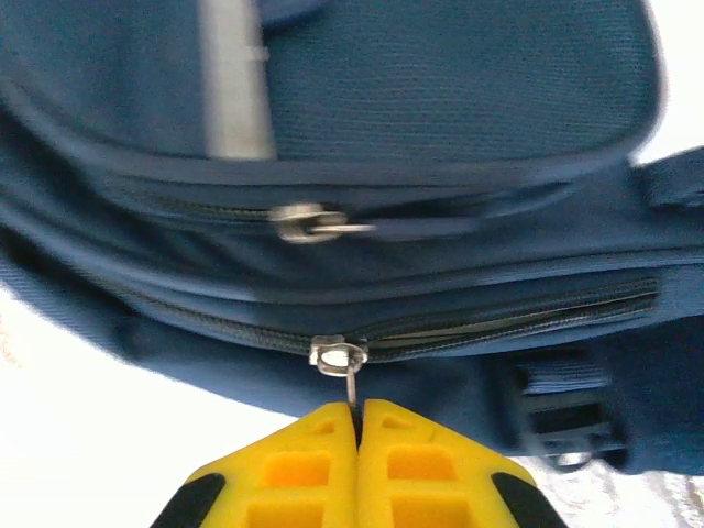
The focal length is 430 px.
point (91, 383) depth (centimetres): 21
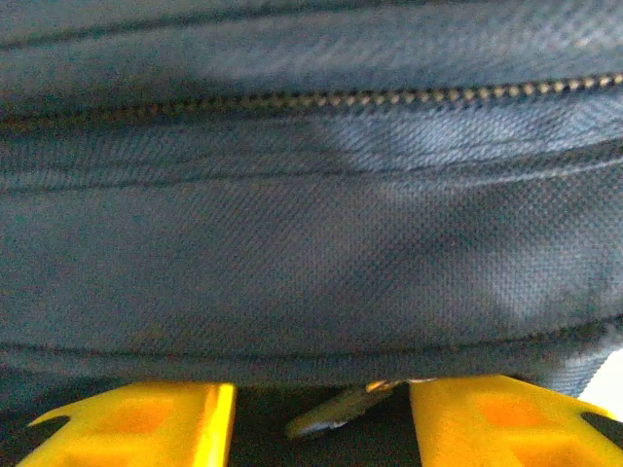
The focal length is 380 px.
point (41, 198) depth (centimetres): 7
